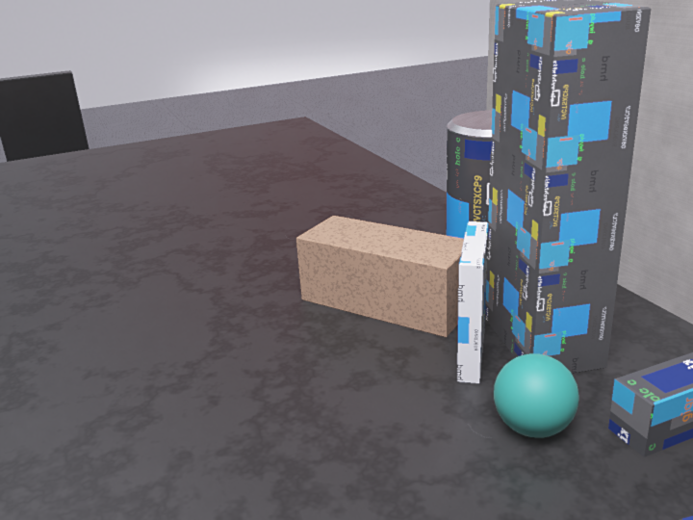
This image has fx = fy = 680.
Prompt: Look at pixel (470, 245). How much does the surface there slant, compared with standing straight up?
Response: 89°

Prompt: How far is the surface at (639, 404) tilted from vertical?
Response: 0°

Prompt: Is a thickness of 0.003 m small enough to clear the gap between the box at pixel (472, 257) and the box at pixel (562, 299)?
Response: yes

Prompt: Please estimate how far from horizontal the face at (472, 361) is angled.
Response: 90°

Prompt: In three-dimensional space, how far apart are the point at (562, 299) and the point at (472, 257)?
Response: 0.057 m

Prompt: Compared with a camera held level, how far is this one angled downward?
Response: 25°

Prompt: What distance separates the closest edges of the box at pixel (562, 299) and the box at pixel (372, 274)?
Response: 0.013 m

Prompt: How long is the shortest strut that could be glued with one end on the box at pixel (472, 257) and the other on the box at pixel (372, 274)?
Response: 0.007 m

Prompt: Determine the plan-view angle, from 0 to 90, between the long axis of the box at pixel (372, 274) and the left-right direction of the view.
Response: 32°

